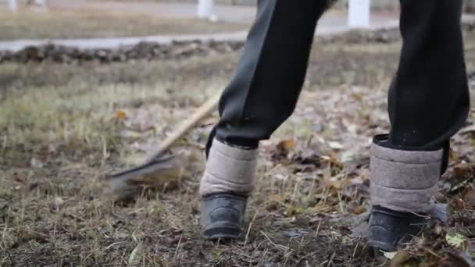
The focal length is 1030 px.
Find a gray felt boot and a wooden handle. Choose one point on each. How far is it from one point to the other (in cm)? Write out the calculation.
Gray felt boot: at (401, 194), depth ~ 220.3 cm
Wooden handle: at (188, 124), depth ~ 322.6 cm
Gap in the image plane ~ 52.5 cm
Depth gap = 322.6 - 220.3 = 102.3 cm
Total distance = sqrt(gap in the image plane**2 + depth gap**2) = sqrt(52.5**2 + 102.3**2) = 115.0 cm
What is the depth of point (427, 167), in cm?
218.7
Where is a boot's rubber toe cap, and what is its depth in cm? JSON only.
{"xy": [223, 216], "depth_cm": 240.0}
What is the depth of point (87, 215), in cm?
262.4
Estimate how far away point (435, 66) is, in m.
2.146
